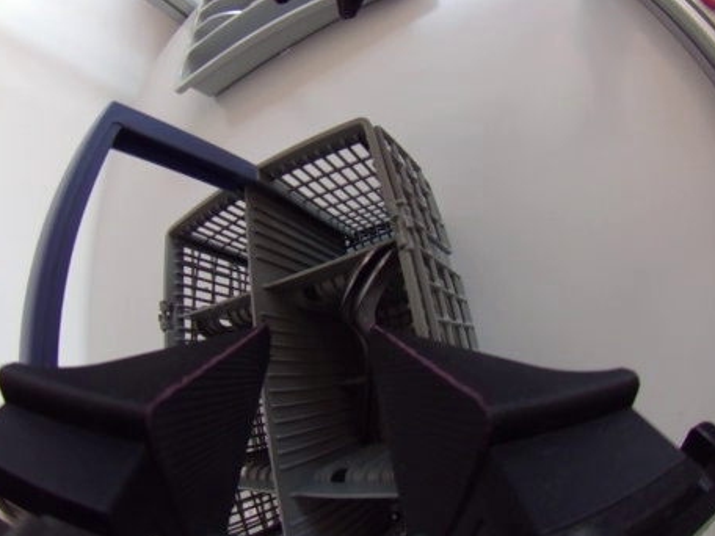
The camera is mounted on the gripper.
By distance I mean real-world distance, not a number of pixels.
Give me the direct distance from pixel 248,163 to pixel 549,99. Round it. -> The distance is about 23 cm.
Pixel 549,99: less than 52 cm from camera? Yes or no? -> Yes.
Tell me how much more distant pixel 251,60 is than pixel 248,163. Round it. -> Estimated 21 cm.
What depth would a depth sensor at the camera report for pixel 69,54? Round it. -> 53 cm, roughly.
Report the depth value at pixel 87,340. Round it. -> Pixel 87,340 sits about 48 cm away.
